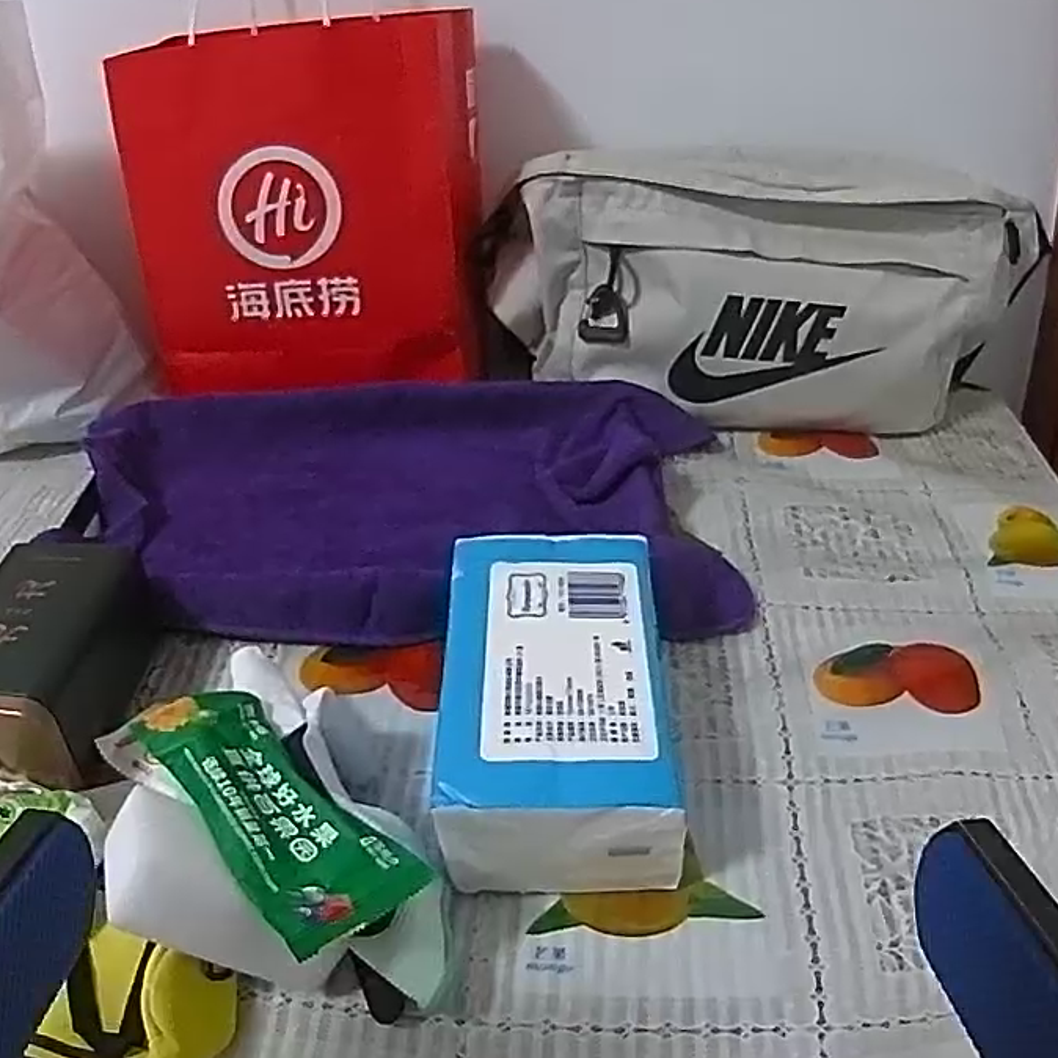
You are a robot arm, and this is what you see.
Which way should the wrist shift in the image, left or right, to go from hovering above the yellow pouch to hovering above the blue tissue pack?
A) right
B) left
A) right
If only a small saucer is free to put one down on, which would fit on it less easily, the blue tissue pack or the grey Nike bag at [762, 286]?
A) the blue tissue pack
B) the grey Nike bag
B) the grey Nike bag
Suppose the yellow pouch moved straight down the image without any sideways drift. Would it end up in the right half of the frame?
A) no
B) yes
A) no
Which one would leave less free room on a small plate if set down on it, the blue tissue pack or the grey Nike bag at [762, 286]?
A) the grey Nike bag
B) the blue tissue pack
A) the grey Nike bag
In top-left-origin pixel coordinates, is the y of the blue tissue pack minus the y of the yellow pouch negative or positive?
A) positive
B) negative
B) negative
